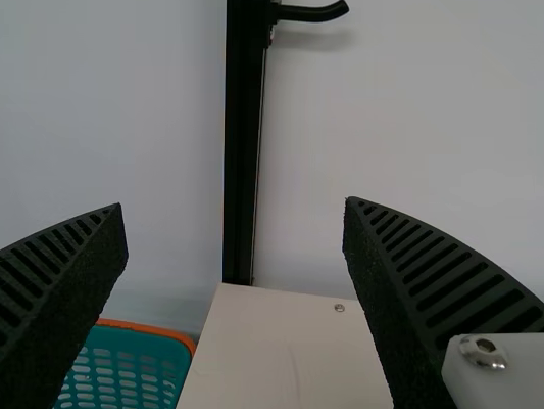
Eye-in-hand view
distance from camera to the spot at (187, 50)?
Options: 45.4 centimetres | 94.7 centimetres | 21.7 centimetres
Answer: 45.4 centimetres
Can you tell how far the spot at (317, 281) is from the camera?
Options: 117.1 centimetres | 61.4 centimetres
Answer: 61.4 centimetres
Measured from the camera, is the spot at (152, 33) farther than the spot at (229, 224)?
Options: Yes | No
Answer: No
What's the distance from my viewpoint to the spot at (126, 208)?
Options: 57.1 centimetres | 103.8 centimetres
Answer: 57.1 centimetres
How far from the camera would you say the spot at (435, 182) is?
Options: 26.4 centimetres | 52.2 centimetres | 103.3 centimetres
Answer: 52.2 centimetres
Is the spot at (153, 213) more distant from the camera than 30 centimetres?
Options: No | Yes
Answer: Yes
From the spot at (126, 208), how far is the spot at (153, 213)?
Options: 4.1 centimetres | 5.9 centimetres
Answer: 4.1 centimetres
